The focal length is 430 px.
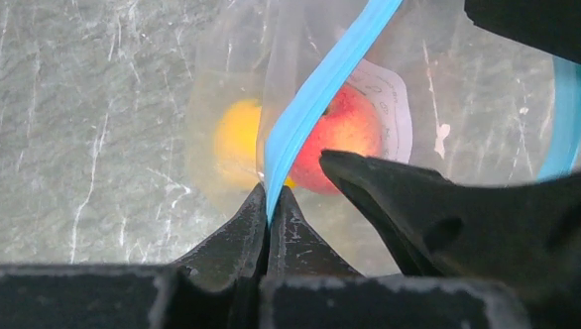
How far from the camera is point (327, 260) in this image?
84mm

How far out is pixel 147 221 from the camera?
0.41 metres

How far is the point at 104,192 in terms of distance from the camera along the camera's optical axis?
15.88 inches

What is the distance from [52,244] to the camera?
408mm

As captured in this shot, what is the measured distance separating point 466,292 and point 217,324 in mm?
27

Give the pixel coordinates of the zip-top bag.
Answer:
(340, 0)

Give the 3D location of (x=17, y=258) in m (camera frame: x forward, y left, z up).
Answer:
(0.409, 0.259, -0.088)

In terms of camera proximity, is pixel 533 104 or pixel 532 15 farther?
pixel 533 104

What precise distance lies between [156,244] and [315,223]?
153 mm

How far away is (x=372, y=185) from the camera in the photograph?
11.1 centimetres

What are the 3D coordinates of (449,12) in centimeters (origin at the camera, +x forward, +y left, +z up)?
(39.0, -14.9, 14.2)

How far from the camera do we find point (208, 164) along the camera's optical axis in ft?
1.32

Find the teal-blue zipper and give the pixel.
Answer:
(350, 50)

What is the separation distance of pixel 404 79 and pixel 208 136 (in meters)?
0.19

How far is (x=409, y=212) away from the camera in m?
0.09

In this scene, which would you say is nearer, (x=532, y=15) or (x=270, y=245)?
(x=270, y=245)

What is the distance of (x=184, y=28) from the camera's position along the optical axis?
1.269 ft

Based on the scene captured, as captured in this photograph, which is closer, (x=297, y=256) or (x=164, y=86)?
(x=297, y=256)

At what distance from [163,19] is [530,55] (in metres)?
0.35
